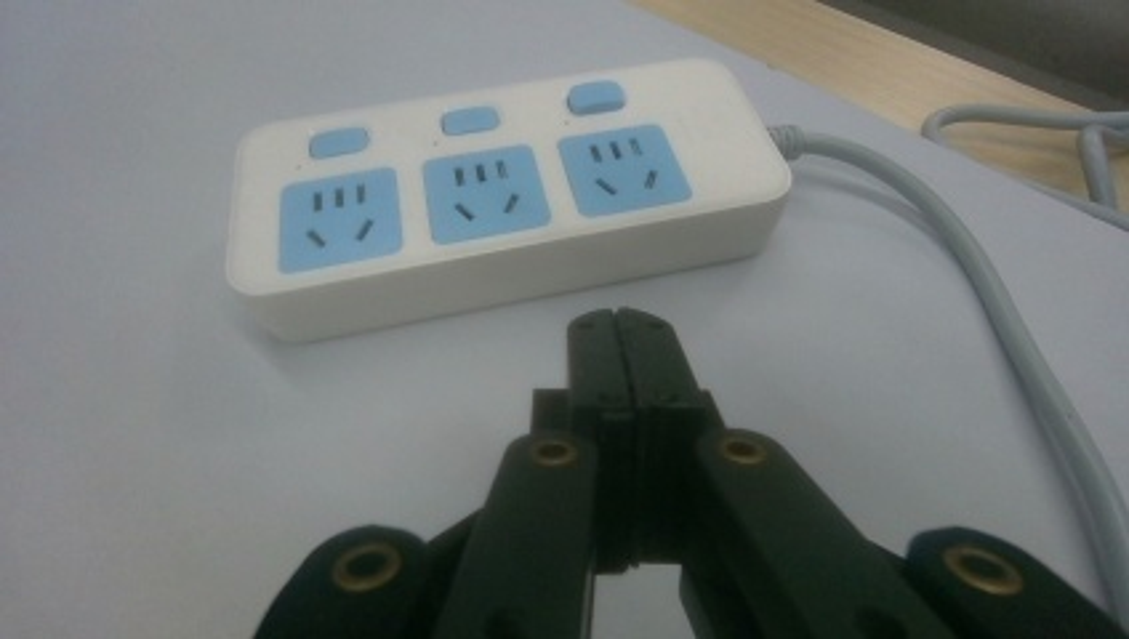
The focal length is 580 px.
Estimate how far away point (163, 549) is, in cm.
14.9
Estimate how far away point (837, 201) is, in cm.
21.1
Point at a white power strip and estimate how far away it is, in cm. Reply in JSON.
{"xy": [446, 206], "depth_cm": 16.9}
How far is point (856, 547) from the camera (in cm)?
5.6
